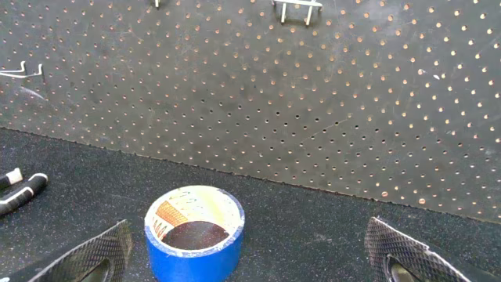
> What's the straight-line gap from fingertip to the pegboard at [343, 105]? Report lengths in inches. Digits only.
10.3
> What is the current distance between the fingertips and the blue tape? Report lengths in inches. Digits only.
5.4
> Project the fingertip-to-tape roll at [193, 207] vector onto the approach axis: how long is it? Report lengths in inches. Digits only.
5.3
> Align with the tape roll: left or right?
left
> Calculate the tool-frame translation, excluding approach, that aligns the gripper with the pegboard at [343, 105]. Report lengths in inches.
4.4 to the right; 1.4 down
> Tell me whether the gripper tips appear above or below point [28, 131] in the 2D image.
below
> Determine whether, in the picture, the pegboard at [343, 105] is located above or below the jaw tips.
above
